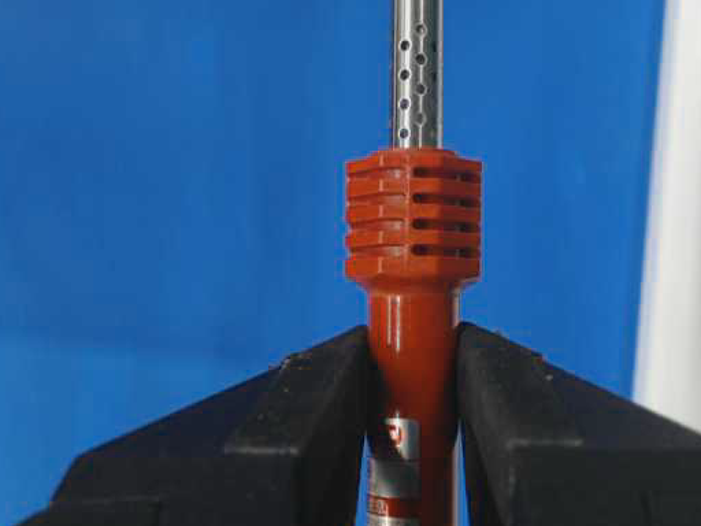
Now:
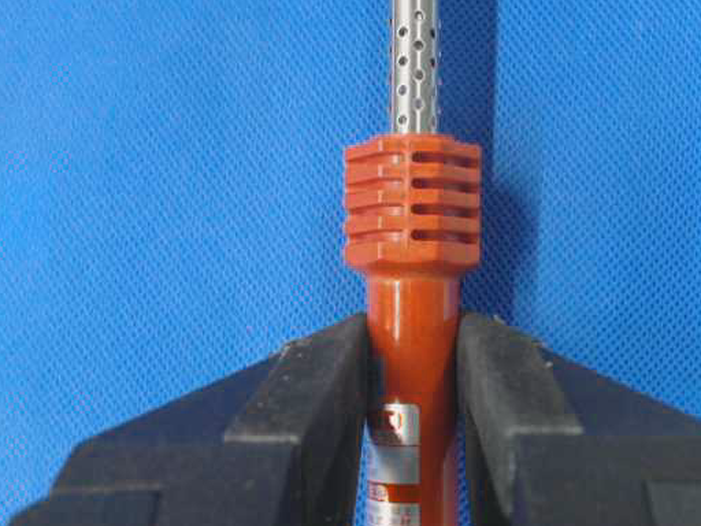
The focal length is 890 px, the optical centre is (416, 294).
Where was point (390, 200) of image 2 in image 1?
moved
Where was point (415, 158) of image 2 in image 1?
moved
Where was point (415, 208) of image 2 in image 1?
moved
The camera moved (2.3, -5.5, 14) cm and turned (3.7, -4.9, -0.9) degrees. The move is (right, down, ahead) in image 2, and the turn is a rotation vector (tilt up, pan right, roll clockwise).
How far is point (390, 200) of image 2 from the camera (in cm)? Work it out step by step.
In image 1: it moved, so can't triangulate
Depth by eye ~ 15.1 cm
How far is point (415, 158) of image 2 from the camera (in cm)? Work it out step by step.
In image 1: it moved, so can't triangulate
Depth by eye ~ 15.2 cm
